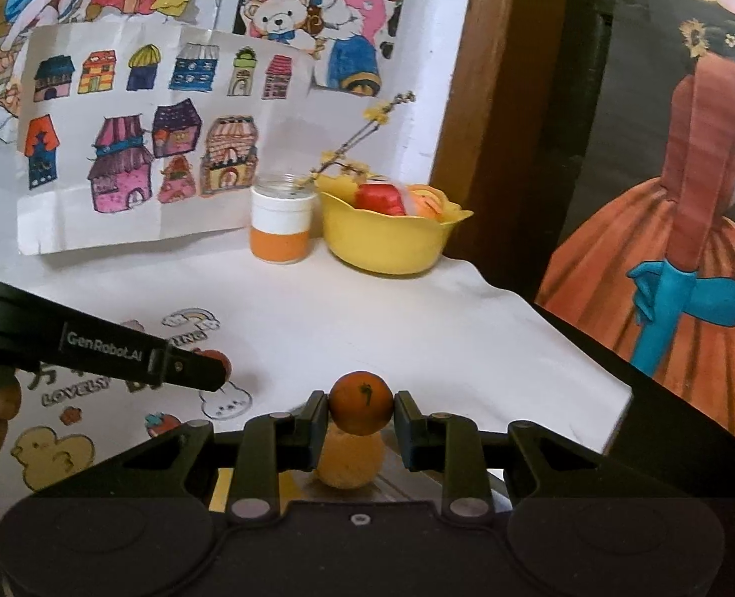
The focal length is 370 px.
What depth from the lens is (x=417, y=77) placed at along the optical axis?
55.0 cm

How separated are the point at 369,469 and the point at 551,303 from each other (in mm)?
637

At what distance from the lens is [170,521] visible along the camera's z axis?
0.150 feet

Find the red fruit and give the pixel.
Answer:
(222,358)

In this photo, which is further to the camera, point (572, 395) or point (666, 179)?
point (666, 179)

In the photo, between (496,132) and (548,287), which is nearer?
(496,132)

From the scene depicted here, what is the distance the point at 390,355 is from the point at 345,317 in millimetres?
72

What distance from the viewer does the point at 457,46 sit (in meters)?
0.49

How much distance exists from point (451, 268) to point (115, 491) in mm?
531

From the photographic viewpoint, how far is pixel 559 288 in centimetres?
68.5

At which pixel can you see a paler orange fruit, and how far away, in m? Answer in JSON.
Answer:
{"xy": [352, 461], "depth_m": 0.198}

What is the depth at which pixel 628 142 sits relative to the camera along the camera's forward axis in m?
0.51

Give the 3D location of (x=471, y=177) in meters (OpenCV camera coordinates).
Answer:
(0.160, -0.187, 0.542)

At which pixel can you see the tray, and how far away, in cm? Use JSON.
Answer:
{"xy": [304, 485], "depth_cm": 21.0}

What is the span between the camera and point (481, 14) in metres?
0.44

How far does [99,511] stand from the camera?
43 millimetres

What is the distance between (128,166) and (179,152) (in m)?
0.06

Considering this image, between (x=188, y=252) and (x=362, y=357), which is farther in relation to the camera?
(x=188, y=252)

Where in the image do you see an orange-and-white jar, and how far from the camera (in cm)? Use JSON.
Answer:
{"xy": [281, 225], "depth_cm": 44.4}

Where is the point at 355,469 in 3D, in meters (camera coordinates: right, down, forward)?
(-0.006, 0.097, 0.198)

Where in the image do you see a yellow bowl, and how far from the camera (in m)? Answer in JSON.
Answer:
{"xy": [386, 246], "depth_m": 0.449}

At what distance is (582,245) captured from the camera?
62.7 centimetres
